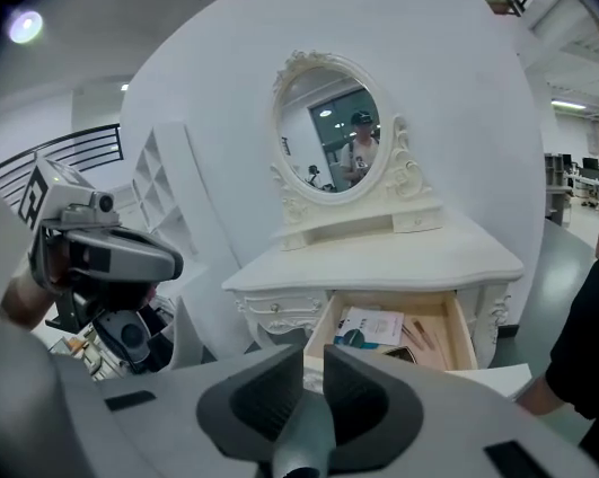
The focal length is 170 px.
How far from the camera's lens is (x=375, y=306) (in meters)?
0.439

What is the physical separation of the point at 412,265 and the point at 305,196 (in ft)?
1.903

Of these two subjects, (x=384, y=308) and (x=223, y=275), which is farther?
(x=223, y=275)

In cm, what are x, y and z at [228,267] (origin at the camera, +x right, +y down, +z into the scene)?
(-56.6, 21.8, 129.5)

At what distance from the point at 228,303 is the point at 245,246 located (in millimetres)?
468

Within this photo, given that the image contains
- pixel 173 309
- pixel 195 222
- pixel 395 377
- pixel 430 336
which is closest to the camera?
pixel 395 377

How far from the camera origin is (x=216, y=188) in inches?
47.17

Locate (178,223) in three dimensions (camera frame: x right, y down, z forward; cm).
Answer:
(-118.2, -17.5, 151.6)

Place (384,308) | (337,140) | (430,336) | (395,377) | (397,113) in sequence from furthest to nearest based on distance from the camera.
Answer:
(337,140)
(397,113)
(384,308)
(430,336)
(395,377)

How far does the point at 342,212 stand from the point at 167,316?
4.783 ft

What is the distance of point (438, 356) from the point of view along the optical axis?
228mm

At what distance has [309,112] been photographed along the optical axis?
0.693 metres

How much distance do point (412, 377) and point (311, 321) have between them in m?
0.539

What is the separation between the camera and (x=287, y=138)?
0.786 m

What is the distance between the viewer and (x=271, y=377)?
2.60 inches

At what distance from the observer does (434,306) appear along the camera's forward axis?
350 millimetres

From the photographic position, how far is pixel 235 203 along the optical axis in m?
1.150

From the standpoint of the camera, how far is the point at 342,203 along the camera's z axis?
29.13 inches

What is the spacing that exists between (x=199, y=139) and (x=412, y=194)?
1402mm

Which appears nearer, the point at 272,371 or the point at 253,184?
the point at 272,371

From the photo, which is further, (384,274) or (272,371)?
(384,274)

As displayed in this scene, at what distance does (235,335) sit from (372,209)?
4.309 ft

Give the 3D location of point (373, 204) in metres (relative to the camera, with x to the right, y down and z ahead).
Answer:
(0.308, -0.150, 0.674)
